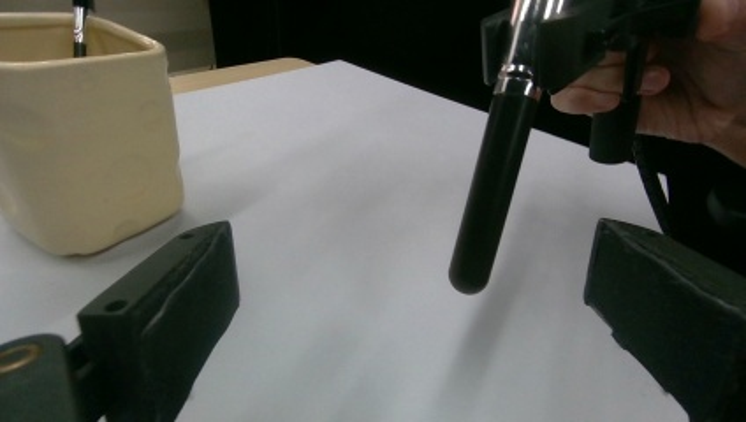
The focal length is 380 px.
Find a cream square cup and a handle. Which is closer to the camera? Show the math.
Cream square cup: pixel (92, 187), depth ≈ 19.2 cm
Handle: pixel (514, 106), depth ≈ 13.5 cm
Compare the depths: 13.5 < 19.2
Closer: handle
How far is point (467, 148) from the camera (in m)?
0.433
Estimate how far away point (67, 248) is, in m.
0.202
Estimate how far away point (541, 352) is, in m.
0.217
